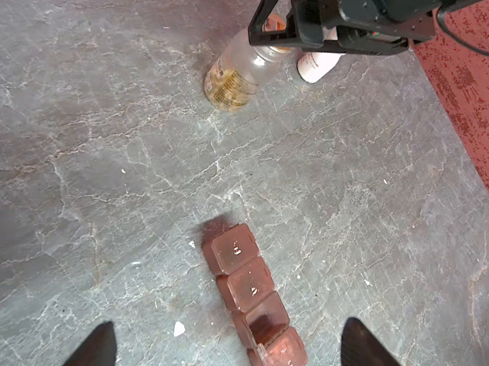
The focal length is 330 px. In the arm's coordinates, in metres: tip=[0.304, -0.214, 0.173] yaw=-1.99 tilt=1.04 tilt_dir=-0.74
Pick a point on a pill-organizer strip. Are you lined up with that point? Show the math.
Pill-organizer strip: at (240, 260)
Going straight down, the gripper lands at: (108, 341)
Error right in the image ~ 0.090 m
Error up in the image ~ 0.053 m
Image right, in the arm's axes = (cos(yaw), sin(yaw)) = (cos(-1.99), sin(-1.99)) = (-0.407, -0.913)
Image up, in the arm's axes = (-sin(yaw), cos(yaw)) = (0.913, -0.407)
Move = error right * image right + error up * image up = 0.090 * (-0.407, -0.913) + 0.053 * (0.913, -0.407) = (0.012, -0.104) m
Target = tip + move = (0.304, -0.214) + (0.012, -0.104) = (0.316, -0.318) m
Length of the move = sqrt(0.012**2 + (-0.104)**2) = 0.105 m
Lined up (within 0.02 m)? 0.105 >= 0.02, so no
